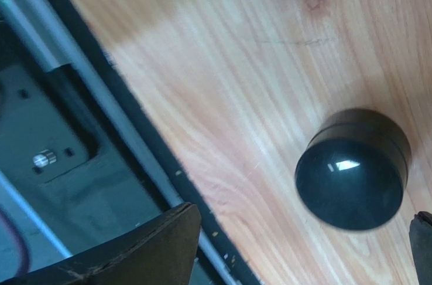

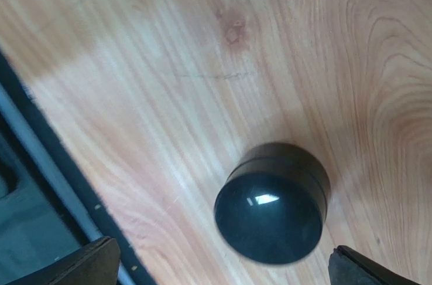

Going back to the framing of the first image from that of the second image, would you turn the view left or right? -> left
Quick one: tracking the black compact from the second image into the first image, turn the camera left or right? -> right
